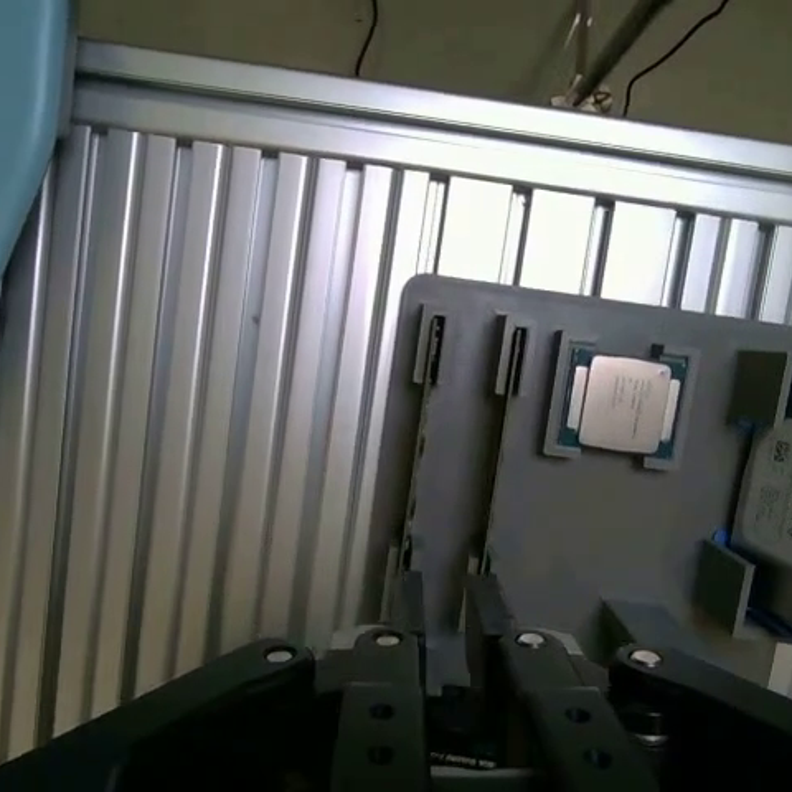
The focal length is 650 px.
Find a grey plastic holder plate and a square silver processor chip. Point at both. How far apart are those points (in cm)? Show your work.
Grey plastic holder plate: at (591, 527), depth ≈ 31.2 cm
Square silver processor chip: at (627, 388), depth ≈ 29.3 cm
Offset in the image plane ≈ 6.7 cm
Depth offset = 31.2 - 29.3 = 1.9 cm
Straight-line distance = sqrt(offset in the image plane^2 + depth offset^2) = sqrt(6.7^2 + 1.9^2) = 7.0 cm
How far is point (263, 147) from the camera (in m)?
0.30
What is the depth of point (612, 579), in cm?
31.5
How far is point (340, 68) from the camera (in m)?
1.09
